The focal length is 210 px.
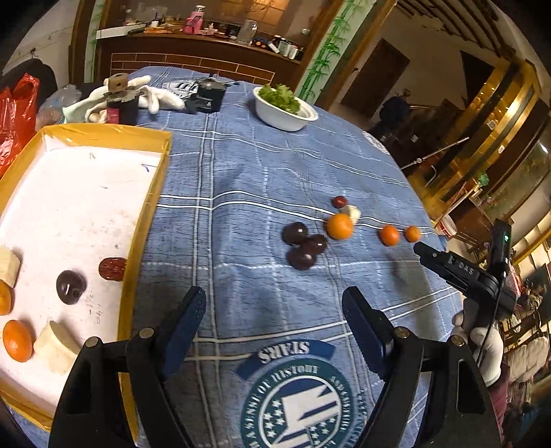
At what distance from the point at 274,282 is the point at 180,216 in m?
0.118

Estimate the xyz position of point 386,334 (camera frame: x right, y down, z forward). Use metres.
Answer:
(0.045, 0.041, 0.069)

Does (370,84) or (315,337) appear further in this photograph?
(370,84)

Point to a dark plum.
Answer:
(71, 287)

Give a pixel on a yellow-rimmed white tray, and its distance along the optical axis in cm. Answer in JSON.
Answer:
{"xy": [148, 221], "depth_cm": 16.9}

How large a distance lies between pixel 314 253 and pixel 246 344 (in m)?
0.115

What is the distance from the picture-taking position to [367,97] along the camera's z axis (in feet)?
12.287

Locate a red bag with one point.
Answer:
[17, 114]

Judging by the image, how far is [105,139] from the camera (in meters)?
0.190

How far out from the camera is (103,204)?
17.0 cm

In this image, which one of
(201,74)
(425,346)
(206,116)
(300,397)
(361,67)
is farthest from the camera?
(361,67)

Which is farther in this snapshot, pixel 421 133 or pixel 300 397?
pixel 421 133

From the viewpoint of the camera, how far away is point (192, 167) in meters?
0.249

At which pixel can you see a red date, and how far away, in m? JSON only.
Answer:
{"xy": [112, 270], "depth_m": 0.131}

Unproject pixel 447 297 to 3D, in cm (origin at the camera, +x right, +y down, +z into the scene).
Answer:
(35.4, 13.5, 31.0)

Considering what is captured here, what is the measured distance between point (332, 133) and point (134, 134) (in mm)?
460

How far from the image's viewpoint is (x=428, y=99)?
301.7 cm

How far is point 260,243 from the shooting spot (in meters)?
0.222

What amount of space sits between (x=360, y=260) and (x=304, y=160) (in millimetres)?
201

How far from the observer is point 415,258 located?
0.335 meters

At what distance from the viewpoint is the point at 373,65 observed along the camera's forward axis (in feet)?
10.289
